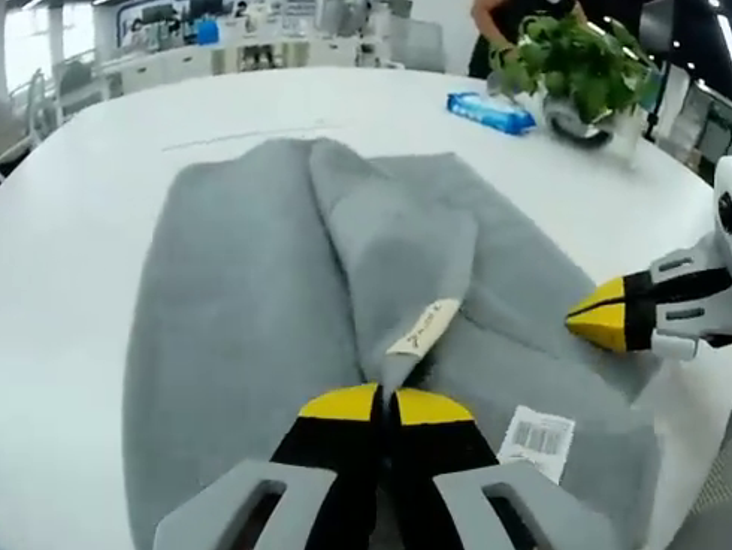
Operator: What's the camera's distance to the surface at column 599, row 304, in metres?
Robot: 0.172
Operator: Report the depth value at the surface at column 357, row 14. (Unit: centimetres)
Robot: 227.5
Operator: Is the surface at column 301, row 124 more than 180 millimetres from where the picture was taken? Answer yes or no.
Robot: yes
